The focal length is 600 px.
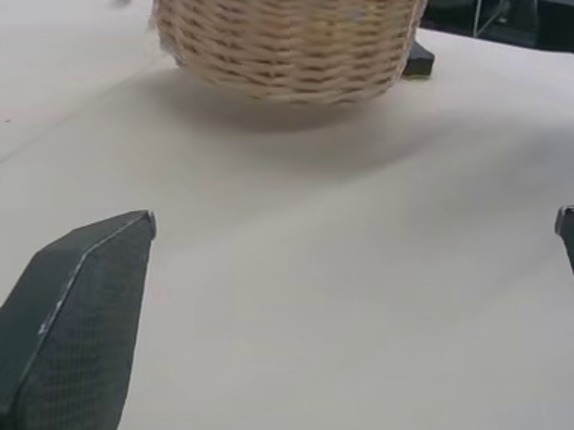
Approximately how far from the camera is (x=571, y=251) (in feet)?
0.319

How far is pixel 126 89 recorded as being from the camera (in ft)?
1.485

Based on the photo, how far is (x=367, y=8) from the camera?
0.370 meters

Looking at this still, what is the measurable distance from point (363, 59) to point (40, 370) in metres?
0.363

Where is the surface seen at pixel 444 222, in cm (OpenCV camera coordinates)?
(9.5, 0.4, 36.1)

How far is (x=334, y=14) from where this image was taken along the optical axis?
36.2 cm

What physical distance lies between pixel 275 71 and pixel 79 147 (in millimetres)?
136

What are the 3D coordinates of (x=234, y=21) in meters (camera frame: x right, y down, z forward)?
(-0.033, -0.122, 0.368)

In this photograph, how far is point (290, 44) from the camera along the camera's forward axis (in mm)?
371

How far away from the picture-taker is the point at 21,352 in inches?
2.41

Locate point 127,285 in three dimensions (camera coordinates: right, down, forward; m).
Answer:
(-0.023, 0.010, 0.087)

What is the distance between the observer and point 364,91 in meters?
0.416

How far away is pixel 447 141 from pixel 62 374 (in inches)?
16.35

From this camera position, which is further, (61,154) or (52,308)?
(61,154)

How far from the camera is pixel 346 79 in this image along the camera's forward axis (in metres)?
0.399

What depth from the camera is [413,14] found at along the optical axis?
0.405 m

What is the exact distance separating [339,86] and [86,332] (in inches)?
13.80
